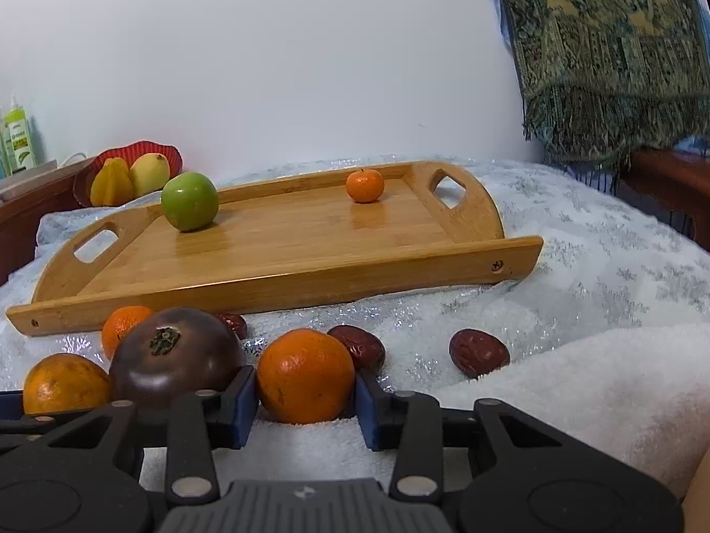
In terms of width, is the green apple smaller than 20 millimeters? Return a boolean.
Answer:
false
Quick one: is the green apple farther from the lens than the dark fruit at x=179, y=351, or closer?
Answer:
farther
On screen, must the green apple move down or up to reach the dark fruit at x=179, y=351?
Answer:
down
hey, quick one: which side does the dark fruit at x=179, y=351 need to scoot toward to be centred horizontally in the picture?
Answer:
right
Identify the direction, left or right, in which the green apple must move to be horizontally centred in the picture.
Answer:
right
